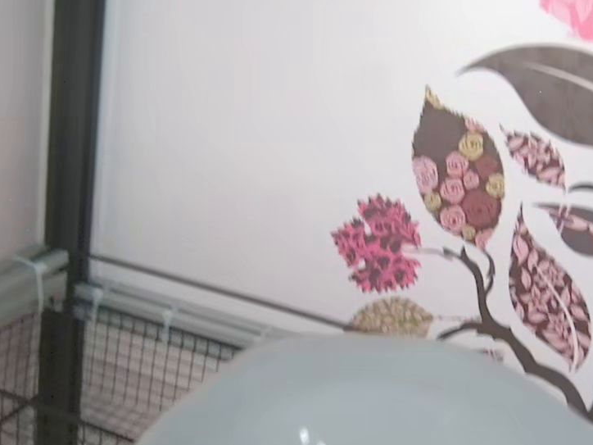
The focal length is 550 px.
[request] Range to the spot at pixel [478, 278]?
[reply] 47.3 centimeters.
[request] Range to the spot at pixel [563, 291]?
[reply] 45.4 centimeters.
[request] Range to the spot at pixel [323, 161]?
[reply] 48.4 centimeters.
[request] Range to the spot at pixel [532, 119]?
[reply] 42.2 centimeters.
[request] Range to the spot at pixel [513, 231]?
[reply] 45.2 centimeters.
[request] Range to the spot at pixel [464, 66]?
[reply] 42.6 centimeters.
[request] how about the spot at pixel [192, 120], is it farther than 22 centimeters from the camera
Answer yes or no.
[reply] Yes.
